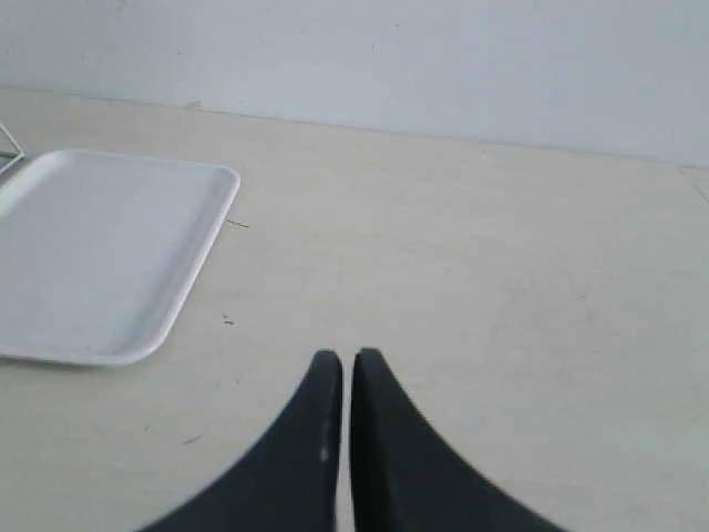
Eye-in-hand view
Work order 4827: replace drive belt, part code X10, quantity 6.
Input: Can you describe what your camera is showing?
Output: A pale tabletop with a shallow white tray on the left, a plain light wall behind it, and two dark gripper fingers at the bottom.
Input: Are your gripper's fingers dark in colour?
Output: Yes, they're dark.
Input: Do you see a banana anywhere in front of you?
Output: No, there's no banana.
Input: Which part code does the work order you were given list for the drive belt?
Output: The part code listed for the drive belt is X10.
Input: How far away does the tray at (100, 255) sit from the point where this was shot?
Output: Around 42.2 centimetres.
